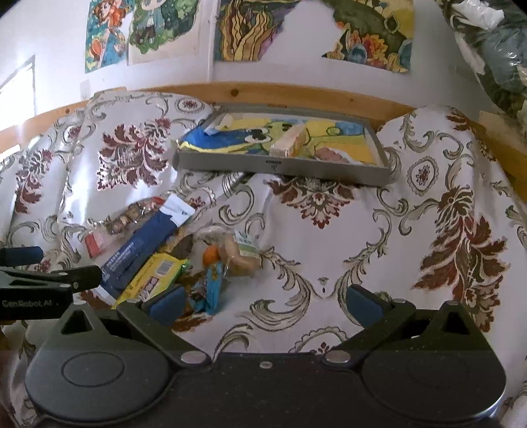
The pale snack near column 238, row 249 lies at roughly 10.2 inches from the camera.
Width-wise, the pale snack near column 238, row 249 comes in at 1.7 inches.
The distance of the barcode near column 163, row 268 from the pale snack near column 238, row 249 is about 3.4 inches.
